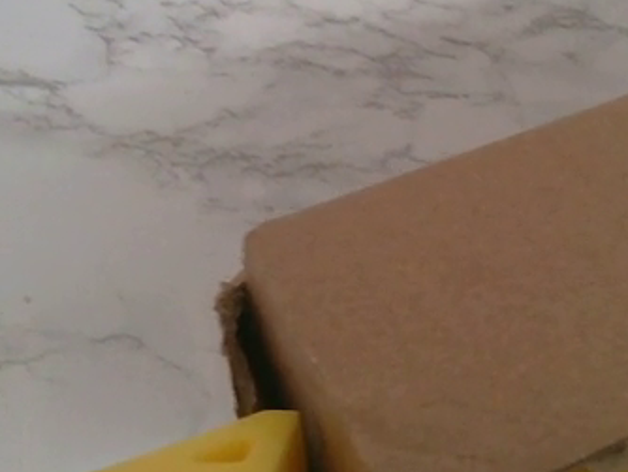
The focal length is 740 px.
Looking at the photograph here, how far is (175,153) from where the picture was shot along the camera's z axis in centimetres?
29.0

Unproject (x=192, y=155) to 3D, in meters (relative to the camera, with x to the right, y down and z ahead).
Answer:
(-0.047, -0.031, 0.290)

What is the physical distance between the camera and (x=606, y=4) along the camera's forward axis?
1.074 ft

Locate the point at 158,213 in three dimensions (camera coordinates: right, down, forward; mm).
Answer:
(-57, -9, 279)

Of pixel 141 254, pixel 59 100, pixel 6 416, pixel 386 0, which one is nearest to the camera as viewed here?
pixel 6 416

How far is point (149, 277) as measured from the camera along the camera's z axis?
0.884 feet

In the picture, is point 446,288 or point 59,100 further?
point 59,100

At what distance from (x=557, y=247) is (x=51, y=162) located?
234 mm

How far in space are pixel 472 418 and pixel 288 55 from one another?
9.90 inches

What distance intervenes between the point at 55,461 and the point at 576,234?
0.20m

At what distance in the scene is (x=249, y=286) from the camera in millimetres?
97

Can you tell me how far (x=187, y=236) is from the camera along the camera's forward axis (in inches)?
10.88

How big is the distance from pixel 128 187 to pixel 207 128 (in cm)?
3.8

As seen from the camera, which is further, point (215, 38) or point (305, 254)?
point (215, 38)

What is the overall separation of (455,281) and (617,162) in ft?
0.12

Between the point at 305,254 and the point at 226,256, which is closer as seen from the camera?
the point at 305,254

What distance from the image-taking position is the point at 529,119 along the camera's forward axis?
0.988 ft

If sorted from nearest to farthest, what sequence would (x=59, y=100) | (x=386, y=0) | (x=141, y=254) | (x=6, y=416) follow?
(x=6, y=416) → (x=141, y=254) → (x=59, y=100) → (x=386, y=0)

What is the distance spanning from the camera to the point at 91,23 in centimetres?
31.3

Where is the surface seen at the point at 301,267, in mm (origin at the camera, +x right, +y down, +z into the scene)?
(-1, 4, 93)

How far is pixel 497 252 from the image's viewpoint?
94 mm

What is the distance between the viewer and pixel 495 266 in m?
0.09

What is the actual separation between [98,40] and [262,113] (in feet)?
0.25
